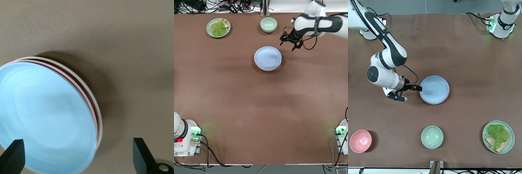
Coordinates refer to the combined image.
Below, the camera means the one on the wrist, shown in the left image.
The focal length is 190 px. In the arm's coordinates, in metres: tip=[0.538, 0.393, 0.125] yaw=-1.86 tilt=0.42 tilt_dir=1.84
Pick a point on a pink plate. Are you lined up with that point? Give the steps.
Pink plate: pixel (79, 88)
Where the gripper would land: (113, 88)
Offset right in the picture ~ -0.035 m
Offset up in the picture ~ 0.013 m
Picture right, in the arm's axes = (cos(yaw), sin(yaw)) = (cos(-1.86), sin(-1.86)) = (-0.285, -0.958)
Picture up, in the arm's axes = (-sin(yaw), cos(yaw)) = (0.958, -0.285)
Move = offset right * picture right + offset up * picture up = -0.035 * (-0.285, -0.958) + 0.013 * (0.958, -0.285) = (0.022, 0.030) m
Target = tip + move = (0.538, 0.393) + (0.022, 0.030) = (0.560, 0.423) m
Length of the move = sqrt(0.022**2 + 0.030**2) = 0.037 m
Lined up (within 0.02 m)? 0.037 >= 0.02, so no
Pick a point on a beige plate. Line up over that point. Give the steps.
Beige plate: pixel (97, 114)
Where the gripper would land: (113, 88)
Offset right in the picture ~ -0.014 m
Offset up in the picture ~ -0.030 m
Picture right, in the arm's axes = (cos(yaw), sin(yaw)) = (cos(-1.86), sin(-1.86)) = (-0.285, -0.958)
Picture up, in the arm's axes = (-sin(yaw), cos(yaw)) = (0.958, -0.285)
Move = offset right * picture right + offset up * picture up = -0.014 * (-0.285, -0.958) + (-0.030) * (0.958, -0.285) = (-0.025, 0.022) m
Target = tip + move = (0.538, 0.393) + (-0.025, 0.022) = (0.513, 0.415) m
Length of the move = sqrt((-0.025)**2 + 0.022**2) = 0.033 m
Already lined up (within 0.02 m)? 0.033 >= 0.02, so no
